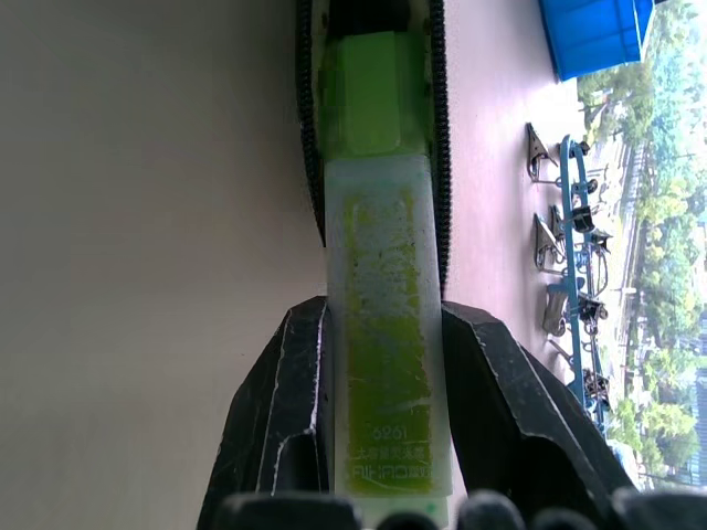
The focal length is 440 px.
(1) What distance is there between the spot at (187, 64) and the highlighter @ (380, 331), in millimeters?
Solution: About 77 mm.
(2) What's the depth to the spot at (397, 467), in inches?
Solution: About 3.1 in.
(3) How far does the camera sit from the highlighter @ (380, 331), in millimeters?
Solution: About 84 mm.
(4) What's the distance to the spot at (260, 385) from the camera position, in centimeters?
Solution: About 6.5 cm.
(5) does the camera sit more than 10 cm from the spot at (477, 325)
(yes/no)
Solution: No.
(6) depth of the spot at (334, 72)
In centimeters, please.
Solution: About 9.8 cm.
